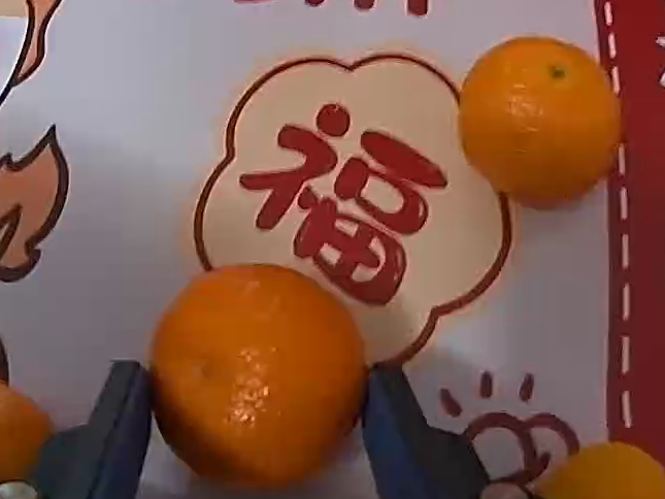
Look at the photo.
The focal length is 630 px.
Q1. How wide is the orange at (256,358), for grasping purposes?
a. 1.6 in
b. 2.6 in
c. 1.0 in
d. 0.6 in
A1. a

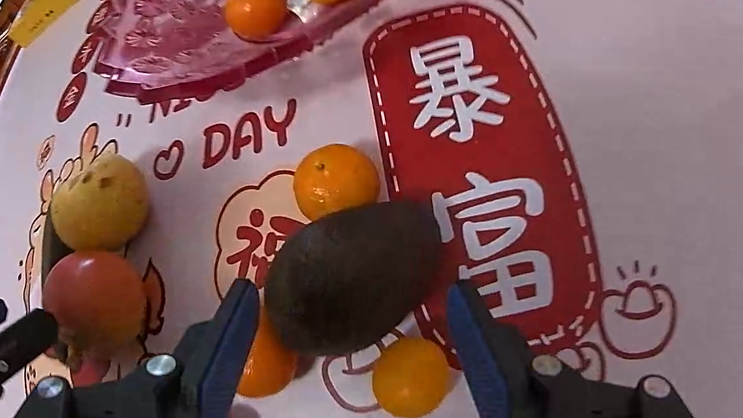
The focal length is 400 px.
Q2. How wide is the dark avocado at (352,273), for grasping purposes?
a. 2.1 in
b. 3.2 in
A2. a

